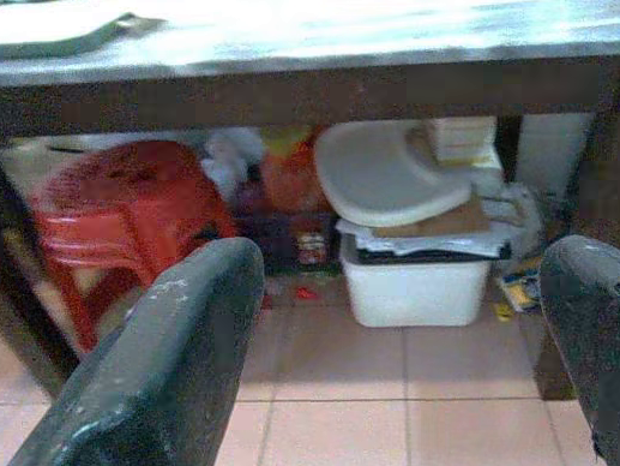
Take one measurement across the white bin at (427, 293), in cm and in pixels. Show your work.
Actual span ≈ 30.2 cm
Edges: (346, 278), (480, 303)
Span in pixels = √((480 − 346)² + (303 − 278)²) = 136 px
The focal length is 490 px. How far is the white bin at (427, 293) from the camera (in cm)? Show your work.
Depth = focal length × actual span ÷ span in pixels = 490 × 30.2 ÷ 136 = 108.8 cm
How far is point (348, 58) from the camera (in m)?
0.517
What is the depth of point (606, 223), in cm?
68.9
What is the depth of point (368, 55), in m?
0.516
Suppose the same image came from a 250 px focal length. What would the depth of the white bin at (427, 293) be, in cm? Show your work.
Depth = focal length × actual span ÷ span in pixels = 250 × 30.2 ÷ 136 = 55.5 cm
